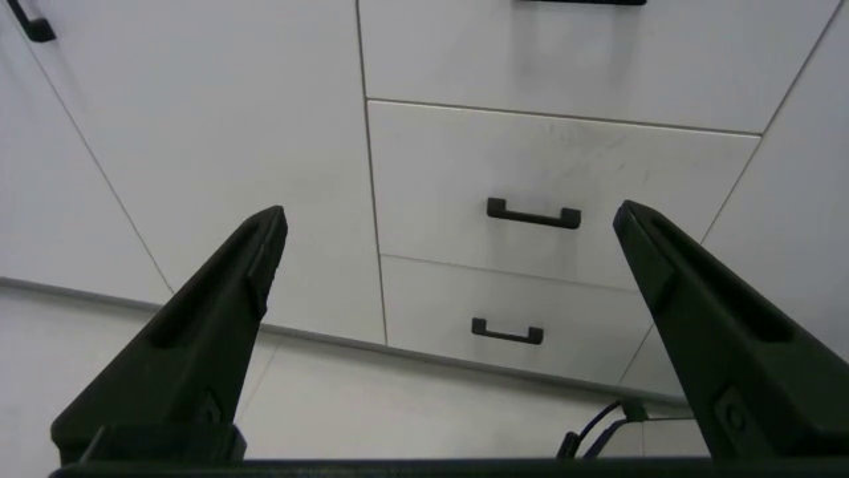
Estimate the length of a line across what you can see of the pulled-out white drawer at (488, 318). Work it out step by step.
Actual span ≈ 34.5 cm
Endpoints: (385, 303), (639, 341)
Apparent span = √((639 - 385)² + (341 - 303)²) = 257 px
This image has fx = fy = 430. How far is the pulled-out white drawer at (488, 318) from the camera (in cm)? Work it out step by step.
Distance from the camera = focal length × actual span / apparent span = 430 × 34.5 / 257 = 57.7 cm
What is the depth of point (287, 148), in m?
0.48
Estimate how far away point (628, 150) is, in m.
0.41
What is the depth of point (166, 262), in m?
0.65
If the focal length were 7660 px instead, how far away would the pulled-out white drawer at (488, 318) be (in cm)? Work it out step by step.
Distance from the camera = focal length × actual span / apparent span = 7660 × 34.5 / 257 = 1028.3 cm
